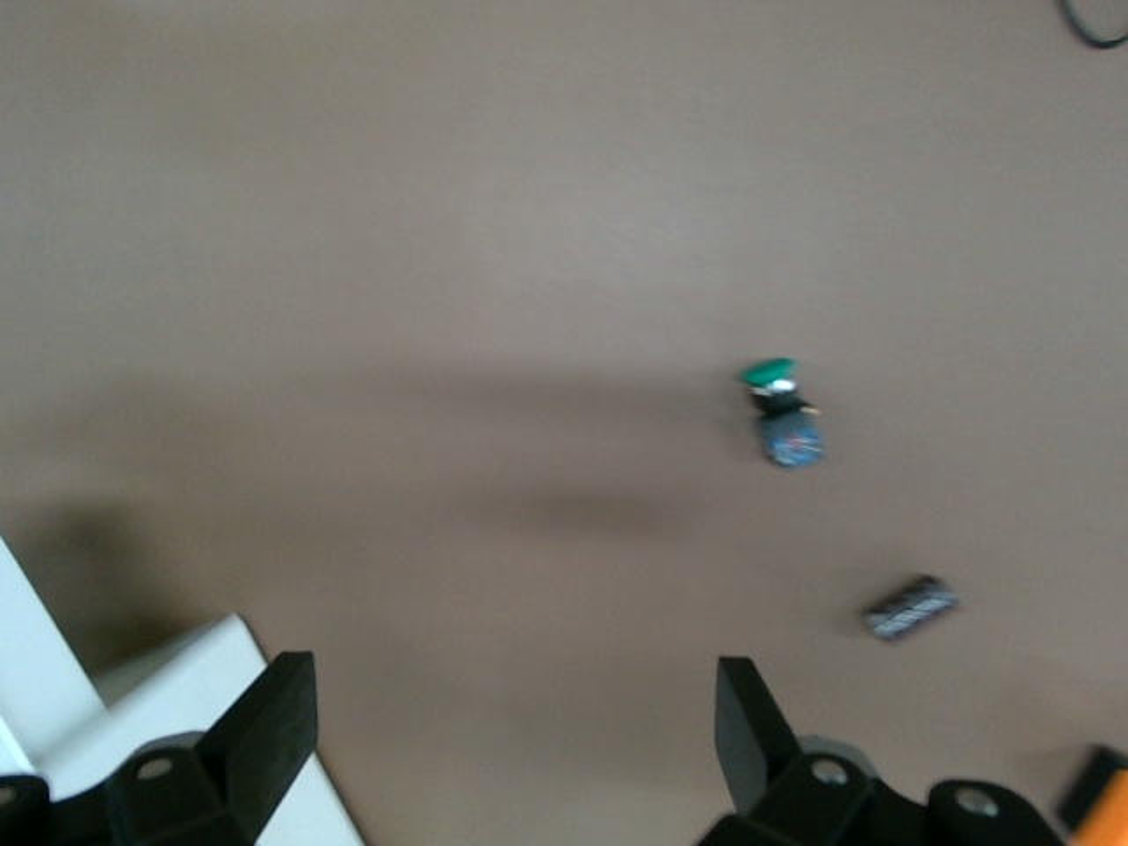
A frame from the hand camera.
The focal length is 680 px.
Operator: How far away from the viewer does the small dark cylinder sit?
Robot: 52.6 cm
Operator: The small dark cylinder — real length?
Robot: 6.7 cm
